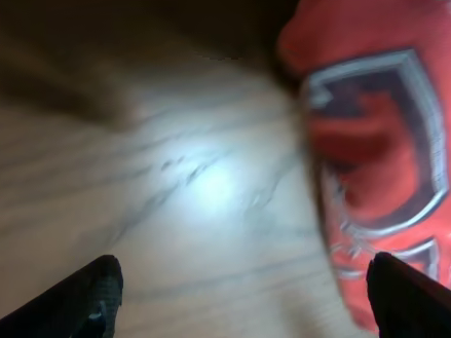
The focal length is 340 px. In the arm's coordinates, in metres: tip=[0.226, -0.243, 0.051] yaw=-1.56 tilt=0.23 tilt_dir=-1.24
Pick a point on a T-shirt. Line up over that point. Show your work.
T-shirt: at (426, 50)
Going straight down, the gripper lands at: (215, 177)
Gap right in the picture ≈ 0.055 m
Gap up in the picture ≈ 0.059 m
Picture right, in the arm's axes = (cos(yaw), sin(yaw)) = (cos(-1.56), sin(-1.56)) = (0.011, -1.000)
Picture up, in the arm's axes = (-sin(yaw), cos(yaw)) = (1.000, 0.011)
Move = gap right × picture right + gap up × picture up = 0.055 × (0.011, -1.000) + 0.059 × (1.000, 0.011) = (0.060, -0.054) m
Target = tip + move = (0.226, -0.243) + (0.060, -0.054) = (0.286, -0.297) m
Distance to move = √(0.060² + (-0.054)²) = 0.081 m
Lined up before the move (within 0.02 m)? 0.081 ≥ 0.02, so no
